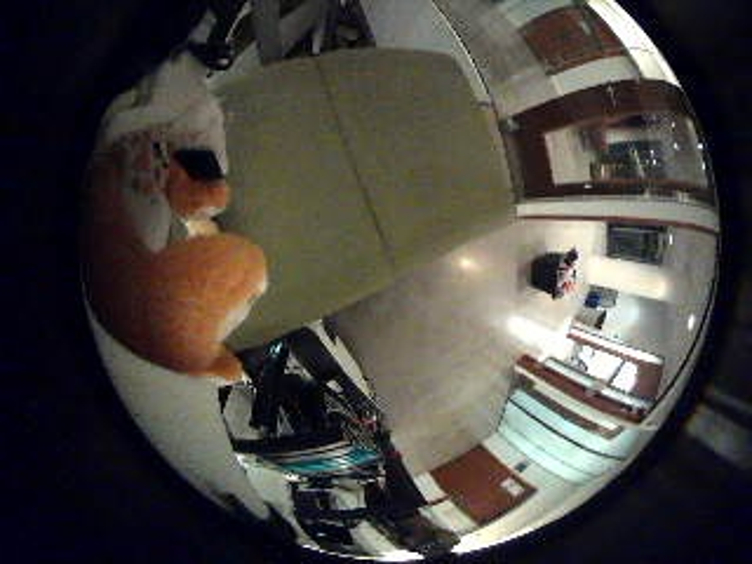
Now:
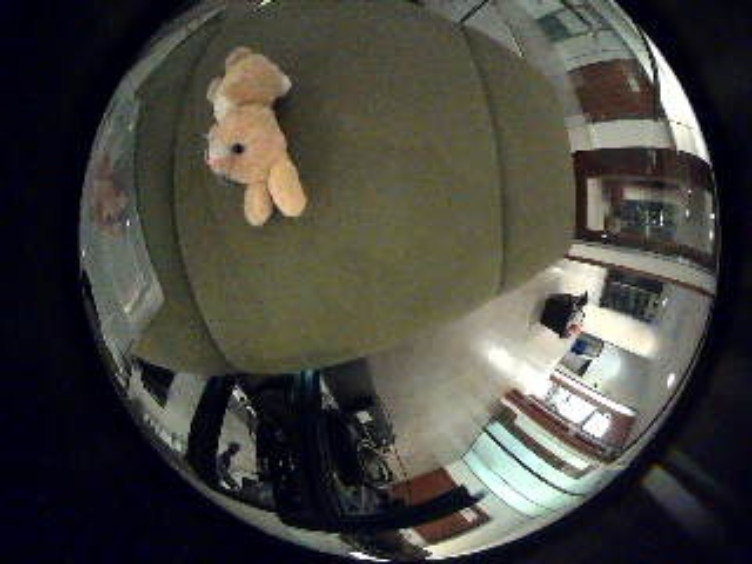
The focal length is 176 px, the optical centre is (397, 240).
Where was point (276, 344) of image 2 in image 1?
[244, 322]
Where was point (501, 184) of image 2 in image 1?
[364, 188]
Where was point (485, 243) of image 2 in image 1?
[358, 237]
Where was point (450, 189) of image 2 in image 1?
[312, 210]
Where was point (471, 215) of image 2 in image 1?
[336, 221]
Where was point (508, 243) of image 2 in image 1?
[388, 230]
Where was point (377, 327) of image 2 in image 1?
[293, 305]
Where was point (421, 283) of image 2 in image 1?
[311, 274]
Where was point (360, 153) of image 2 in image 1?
[253, 211]
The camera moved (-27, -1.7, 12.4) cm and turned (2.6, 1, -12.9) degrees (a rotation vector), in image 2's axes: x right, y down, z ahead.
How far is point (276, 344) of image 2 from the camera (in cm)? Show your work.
In image 1: (244, 322)
Lens distortion: too large to triangulate
Depth ≈ 19.8 cm
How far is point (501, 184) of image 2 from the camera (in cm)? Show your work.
In image 1: (364, 188)
Lens distortion: too large to triangulate
Depth ≈ 31.1 cm
